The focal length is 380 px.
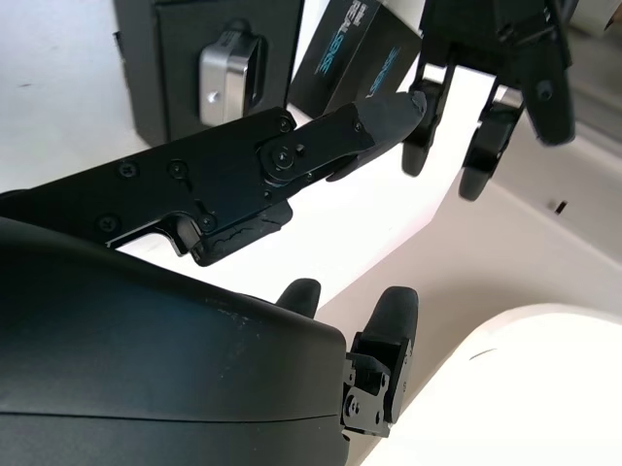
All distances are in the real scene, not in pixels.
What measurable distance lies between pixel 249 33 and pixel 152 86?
5.6 centimetres

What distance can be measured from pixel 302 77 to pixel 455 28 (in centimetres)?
10.9

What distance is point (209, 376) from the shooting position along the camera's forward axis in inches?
2.52

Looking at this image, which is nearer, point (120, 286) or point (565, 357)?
point (120, 286)

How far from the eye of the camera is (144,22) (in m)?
0.164

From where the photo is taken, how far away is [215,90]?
190mm

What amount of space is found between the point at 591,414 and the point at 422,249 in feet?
1.492

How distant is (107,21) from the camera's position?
0.593 feet

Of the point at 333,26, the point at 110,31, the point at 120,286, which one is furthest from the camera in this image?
the point at 333,26

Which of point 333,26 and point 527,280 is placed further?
point 527,280

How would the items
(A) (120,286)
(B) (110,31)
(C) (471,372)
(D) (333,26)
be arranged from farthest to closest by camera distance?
(C) (471,372), (D) (333,26), (B) (110,31), (A) (120,286)

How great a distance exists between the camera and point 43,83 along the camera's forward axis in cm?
17.8

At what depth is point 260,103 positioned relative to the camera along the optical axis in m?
0.231

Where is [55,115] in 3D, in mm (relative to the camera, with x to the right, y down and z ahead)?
(-132, -60, 190)

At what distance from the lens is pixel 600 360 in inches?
30.20

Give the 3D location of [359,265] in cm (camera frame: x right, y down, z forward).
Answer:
(8.1, 6.4, 77.7)

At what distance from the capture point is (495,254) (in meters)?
0.889

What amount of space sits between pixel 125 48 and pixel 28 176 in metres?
0.085

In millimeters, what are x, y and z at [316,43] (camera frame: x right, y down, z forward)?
(-2, -139, 276)

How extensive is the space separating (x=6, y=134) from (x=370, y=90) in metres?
0.240

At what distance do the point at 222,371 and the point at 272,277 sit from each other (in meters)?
0.444

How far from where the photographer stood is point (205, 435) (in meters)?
0.064

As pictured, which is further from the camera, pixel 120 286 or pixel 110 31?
pixel 110 31
